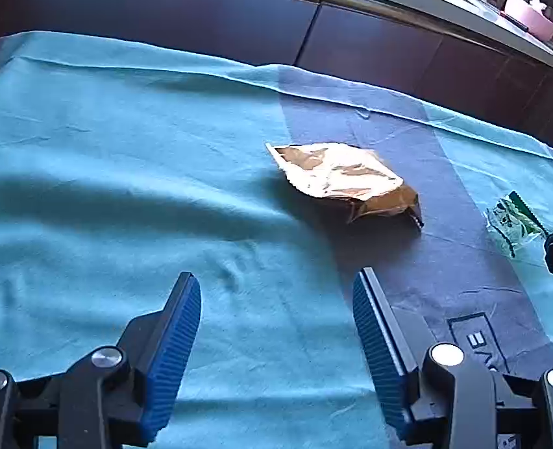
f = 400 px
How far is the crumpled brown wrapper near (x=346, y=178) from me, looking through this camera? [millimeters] around 247mm
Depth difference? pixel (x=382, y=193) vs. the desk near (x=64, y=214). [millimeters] around 57mm
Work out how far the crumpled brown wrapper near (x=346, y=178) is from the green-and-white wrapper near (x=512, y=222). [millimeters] around 151mm
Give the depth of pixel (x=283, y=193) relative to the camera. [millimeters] around 247mm
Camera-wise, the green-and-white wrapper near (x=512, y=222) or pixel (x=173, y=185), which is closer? pixel (x=173, y=185)
